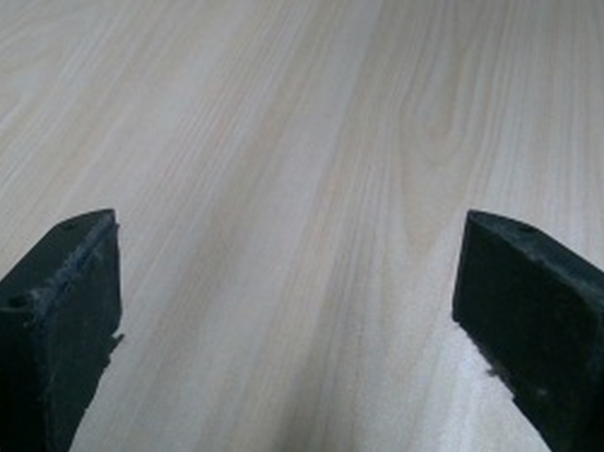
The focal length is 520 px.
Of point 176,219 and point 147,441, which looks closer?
point 147,441

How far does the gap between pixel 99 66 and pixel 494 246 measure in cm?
18.0

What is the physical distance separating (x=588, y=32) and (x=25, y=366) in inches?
10.59

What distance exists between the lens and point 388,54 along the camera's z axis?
9.02 inches

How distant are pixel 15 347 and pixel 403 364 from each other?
112 millimetres

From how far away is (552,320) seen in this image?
0.270 ft

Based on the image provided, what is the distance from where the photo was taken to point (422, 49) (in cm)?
23.3

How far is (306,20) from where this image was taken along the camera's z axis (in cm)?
23.8

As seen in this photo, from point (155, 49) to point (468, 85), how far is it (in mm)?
133

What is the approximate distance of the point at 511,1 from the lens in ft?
0.848

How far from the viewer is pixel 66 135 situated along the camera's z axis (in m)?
0.188

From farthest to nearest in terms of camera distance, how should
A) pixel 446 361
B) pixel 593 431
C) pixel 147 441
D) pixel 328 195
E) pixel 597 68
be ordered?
pixel 597 68
pixel 328 195
pixel 446 361
pixel 147 441
pixel 593 431

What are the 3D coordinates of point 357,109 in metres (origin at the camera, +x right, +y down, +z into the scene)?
(0.021, -0.046, 0.209)

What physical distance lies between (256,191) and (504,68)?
4.89 inches

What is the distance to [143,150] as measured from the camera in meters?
0.187

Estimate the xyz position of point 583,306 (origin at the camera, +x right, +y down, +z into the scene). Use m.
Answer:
(0.038, 0.011, 0.076)

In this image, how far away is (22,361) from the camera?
0.064 metres

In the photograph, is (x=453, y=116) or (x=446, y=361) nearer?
(x=446, y=361)

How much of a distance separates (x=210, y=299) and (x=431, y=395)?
68 mm

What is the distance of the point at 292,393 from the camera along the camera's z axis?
14.5 centimetres

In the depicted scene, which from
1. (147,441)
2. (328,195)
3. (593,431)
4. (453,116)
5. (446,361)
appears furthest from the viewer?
(453,116)

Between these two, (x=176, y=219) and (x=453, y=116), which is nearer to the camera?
(x=176, y=219)

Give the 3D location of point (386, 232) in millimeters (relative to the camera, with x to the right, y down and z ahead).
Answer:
(27, 2, 177)
